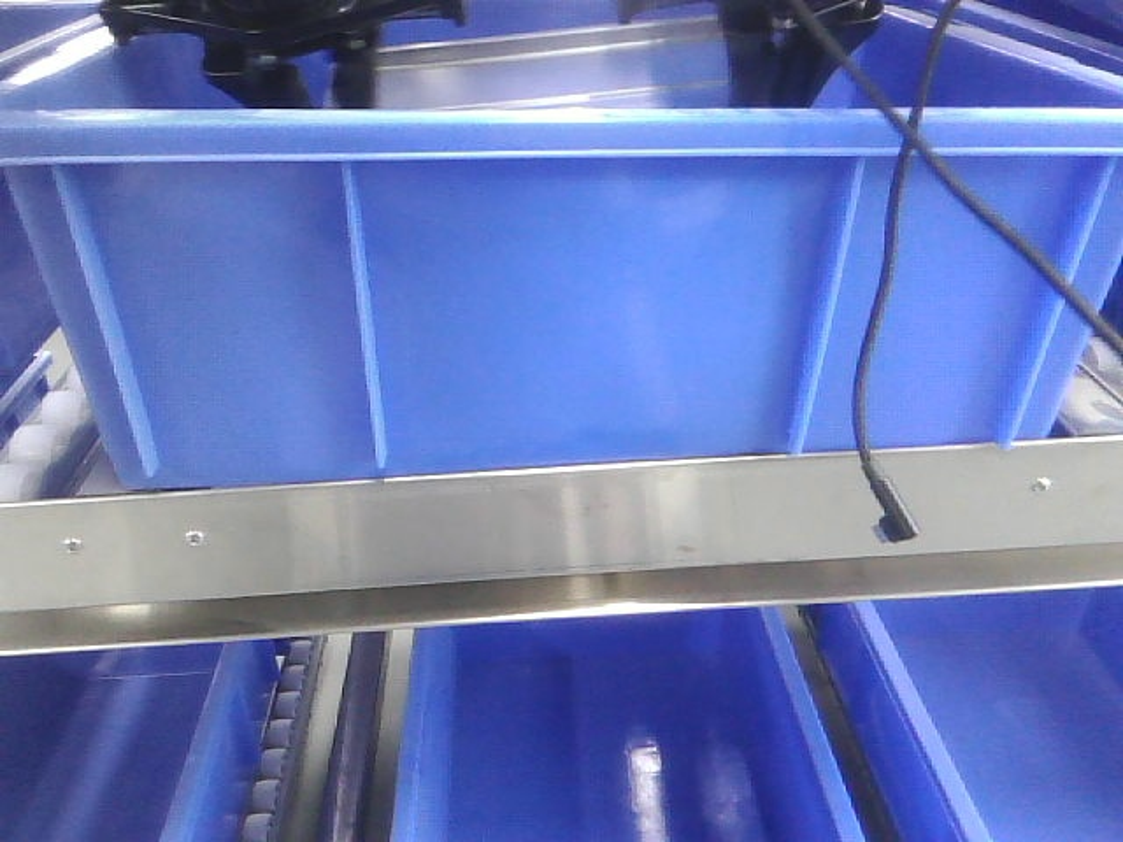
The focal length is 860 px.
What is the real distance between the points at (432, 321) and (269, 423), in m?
0.089
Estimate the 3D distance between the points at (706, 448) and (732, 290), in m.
0.082
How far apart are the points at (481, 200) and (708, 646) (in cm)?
78.6
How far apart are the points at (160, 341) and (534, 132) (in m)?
0.179
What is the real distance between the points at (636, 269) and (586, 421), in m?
0.077
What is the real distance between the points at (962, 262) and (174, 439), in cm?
35.2
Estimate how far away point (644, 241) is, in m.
0.345
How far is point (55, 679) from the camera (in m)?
0.964
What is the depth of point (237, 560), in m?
0.421
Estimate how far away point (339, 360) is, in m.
0.368
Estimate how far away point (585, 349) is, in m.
0.371
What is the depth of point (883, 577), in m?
0.480
